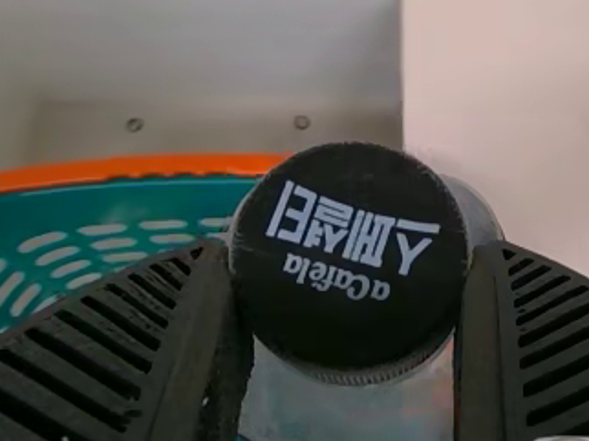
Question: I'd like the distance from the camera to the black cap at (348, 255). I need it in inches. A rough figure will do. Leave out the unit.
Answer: 5

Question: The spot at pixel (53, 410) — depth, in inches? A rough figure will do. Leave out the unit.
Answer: 3

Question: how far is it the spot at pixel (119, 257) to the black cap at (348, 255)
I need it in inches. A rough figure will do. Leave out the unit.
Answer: 15

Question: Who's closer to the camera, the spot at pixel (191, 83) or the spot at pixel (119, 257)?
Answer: spot at pixel (119, 257)

